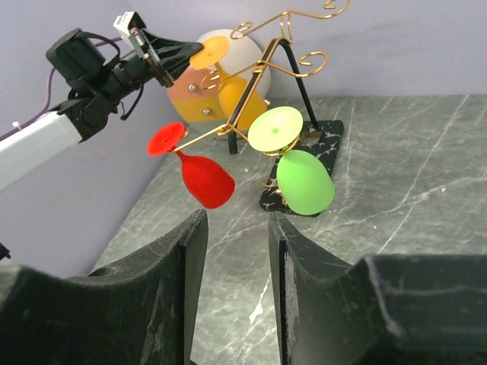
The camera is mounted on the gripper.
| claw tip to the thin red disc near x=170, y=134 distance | 38.3 cm |
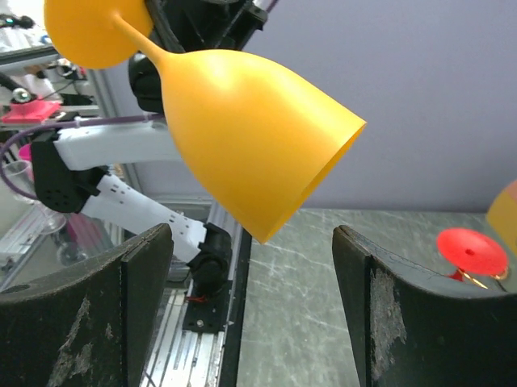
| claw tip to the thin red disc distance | 34.2 cm |
